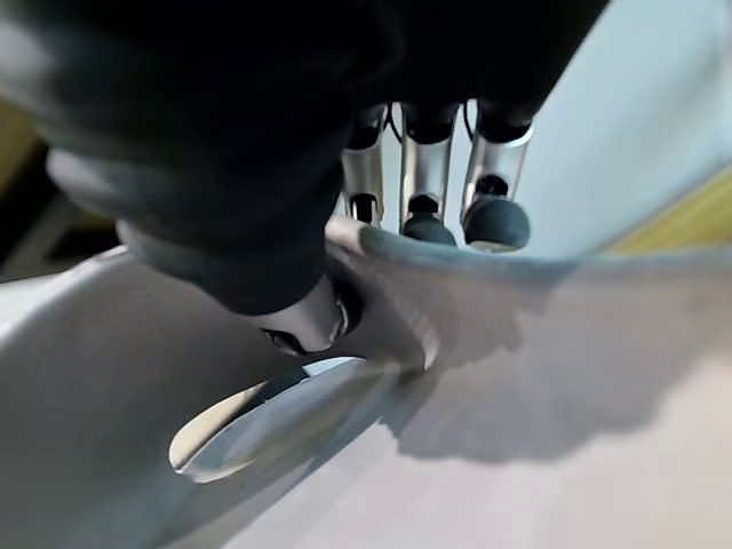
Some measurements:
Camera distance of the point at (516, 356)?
96 millimeters
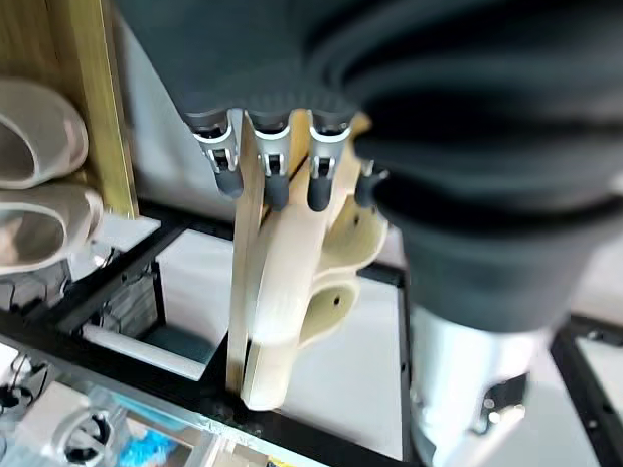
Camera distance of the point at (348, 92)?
69 millimeters
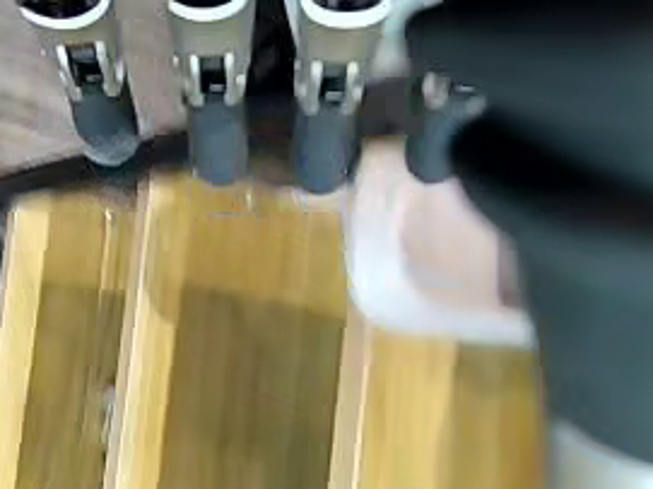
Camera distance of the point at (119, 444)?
453 millimeters
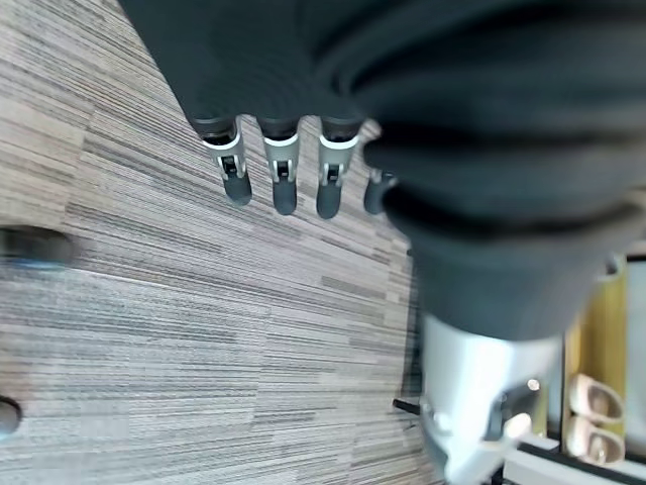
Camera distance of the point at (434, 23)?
45 millimeters
